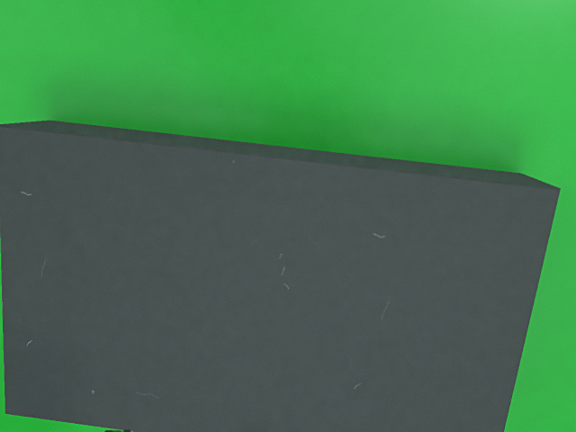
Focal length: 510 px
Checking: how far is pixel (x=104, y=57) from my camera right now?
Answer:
About 25.8 centimetres
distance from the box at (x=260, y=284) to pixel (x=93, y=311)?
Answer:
About 8.1 centimetres
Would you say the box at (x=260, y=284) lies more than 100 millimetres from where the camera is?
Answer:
Yes
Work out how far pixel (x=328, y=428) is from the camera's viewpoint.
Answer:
About 24.6 centimetres
